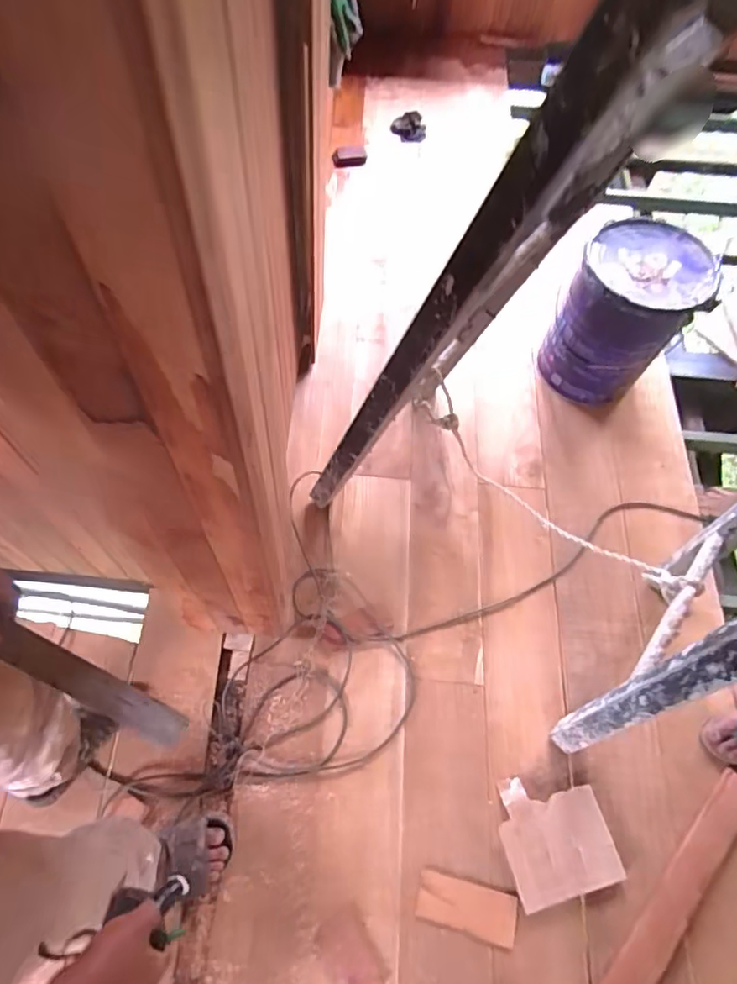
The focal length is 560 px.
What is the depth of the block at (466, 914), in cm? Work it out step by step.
Opposite edges: (417, 892), (516, 926)
True size ≈ 19.9 cm
Size in the image = √((516 - 417)² + (926 - 892)²) = 105 px
Distance = focal length × true size / size in the image = 560 × 19.9 / 105 = 106.1 cm
